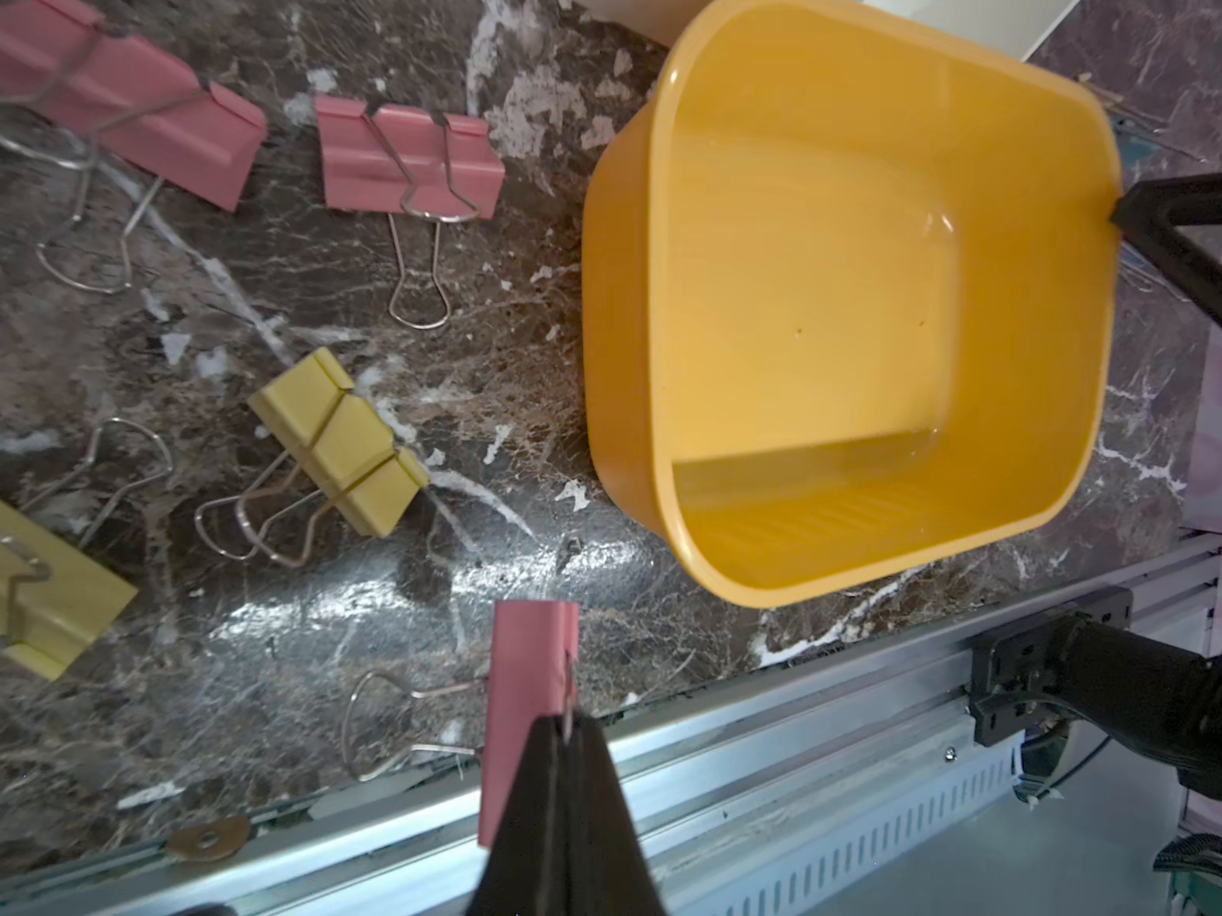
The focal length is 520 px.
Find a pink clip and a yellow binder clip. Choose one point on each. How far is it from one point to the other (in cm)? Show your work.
Pink clip: at (196, 144), depth: about 12.5 cm
Yellow binder clip: at (31, 607), depth: about 12.1 cm
Offset in the image plane: about 10.9 cm
Depth offset = 12.5 - 12.1 = 0.4 cm
Distance = sqrt(offset in the image plane^2 + depth offset^2) = sqrt(10.9^2 + 0.4^2) = 10.9 cm
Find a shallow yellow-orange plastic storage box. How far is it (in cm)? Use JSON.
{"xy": [848, 234], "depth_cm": 24.2}
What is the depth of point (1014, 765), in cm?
36.8
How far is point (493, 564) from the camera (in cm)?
19.0
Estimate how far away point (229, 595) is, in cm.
15.7
